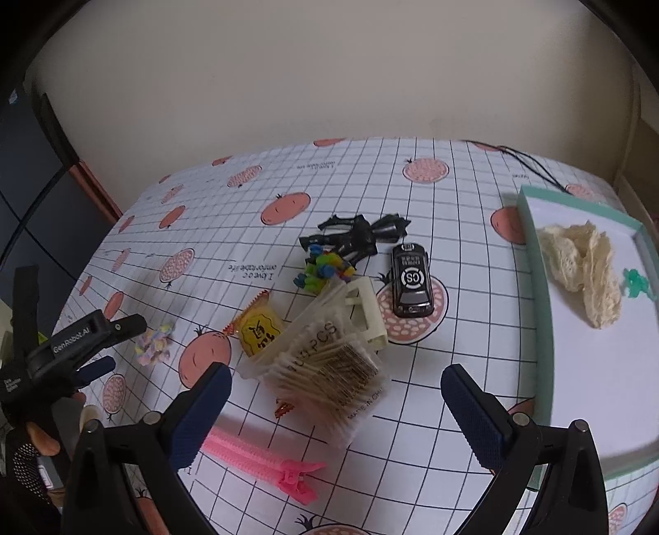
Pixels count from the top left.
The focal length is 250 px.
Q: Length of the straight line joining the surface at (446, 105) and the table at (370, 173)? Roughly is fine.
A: 24 centimeters
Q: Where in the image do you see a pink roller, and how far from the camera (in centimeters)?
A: can't see any pink roller
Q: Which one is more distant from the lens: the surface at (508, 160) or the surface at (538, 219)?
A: the surface at (508, 160)
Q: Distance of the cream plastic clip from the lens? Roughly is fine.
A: 18 centimeters
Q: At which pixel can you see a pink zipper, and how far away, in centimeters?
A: (263, 463), 14 centimeters
